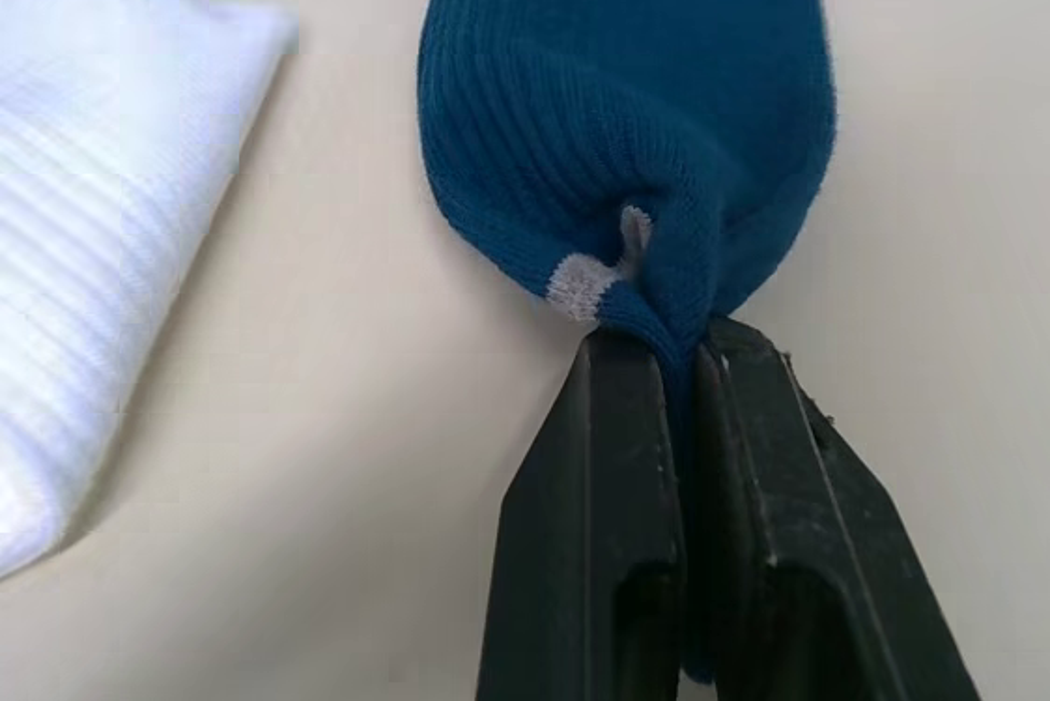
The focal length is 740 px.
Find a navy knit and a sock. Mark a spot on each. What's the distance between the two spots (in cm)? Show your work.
Navy knit: at (628, 96), depth ≈ 10.1 cm
Sock: at (135, 81), depth ≈ 12.4 cm
Difference in the image plane ≈ 8.3 cm
Depth difference = 12.4 − 10.1 = 2.3 cm
Distance = √(difference in the image plane² + depth difference²) = √(8.3² + 2.3²) = 8.6 cm
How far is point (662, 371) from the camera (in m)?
0.08
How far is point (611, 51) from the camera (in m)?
0.11
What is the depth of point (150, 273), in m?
0.10
